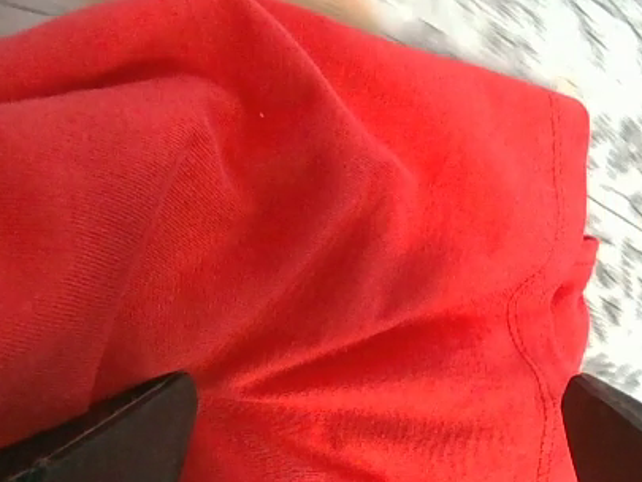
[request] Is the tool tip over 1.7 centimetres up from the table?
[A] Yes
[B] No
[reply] [A]
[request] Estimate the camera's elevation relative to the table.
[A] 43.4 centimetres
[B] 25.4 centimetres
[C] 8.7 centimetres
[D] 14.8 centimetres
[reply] [D]
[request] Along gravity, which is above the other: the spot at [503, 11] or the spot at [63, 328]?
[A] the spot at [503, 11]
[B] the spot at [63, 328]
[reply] [B]
